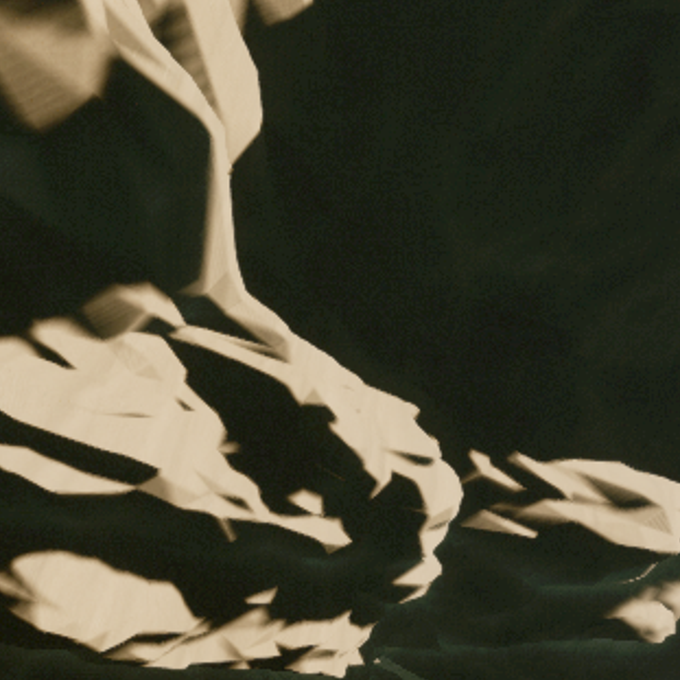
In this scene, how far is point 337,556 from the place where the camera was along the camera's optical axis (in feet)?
47.1

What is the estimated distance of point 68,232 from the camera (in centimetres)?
1026

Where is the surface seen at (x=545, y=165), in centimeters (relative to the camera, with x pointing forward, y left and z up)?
(1868, -549, 450)

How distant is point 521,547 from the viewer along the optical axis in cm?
1779

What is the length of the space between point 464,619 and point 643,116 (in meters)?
15.1

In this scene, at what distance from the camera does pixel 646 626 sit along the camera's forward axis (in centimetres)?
1963

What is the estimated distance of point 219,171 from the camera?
10.1m

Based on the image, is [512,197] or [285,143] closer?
[285,143]

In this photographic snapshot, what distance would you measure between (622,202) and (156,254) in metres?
13.0

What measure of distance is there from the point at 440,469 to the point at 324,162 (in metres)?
7.54

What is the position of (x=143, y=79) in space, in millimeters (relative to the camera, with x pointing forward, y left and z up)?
(8844, 2182, 2899)

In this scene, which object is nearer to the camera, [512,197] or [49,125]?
[49,125]

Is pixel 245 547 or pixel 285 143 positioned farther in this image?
pixel 285 143

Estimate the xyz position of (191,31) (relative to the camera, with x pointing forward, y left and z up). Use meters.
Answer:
(10.91, 2.01, 4.25)

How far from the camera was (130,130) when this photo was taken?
9191 millimetres

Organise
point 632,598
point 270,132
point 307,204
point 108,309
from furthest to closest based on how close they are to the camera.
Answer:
point 632,598 → point 307,204 → point 270,132 → point 108,309

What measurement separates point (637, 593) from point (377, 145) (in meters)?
15.0

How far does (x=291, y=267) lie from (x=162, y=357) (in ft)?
15.9

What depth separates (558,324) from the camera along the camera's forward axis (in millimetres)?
20393

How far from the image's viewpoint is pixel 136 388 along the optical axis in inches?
451

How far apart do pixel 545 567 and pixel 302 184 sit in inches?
463

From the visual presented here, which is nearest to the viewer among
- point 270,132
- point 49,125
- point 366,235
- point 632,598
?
point 49,125

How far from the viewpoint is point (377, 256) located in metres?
18.9
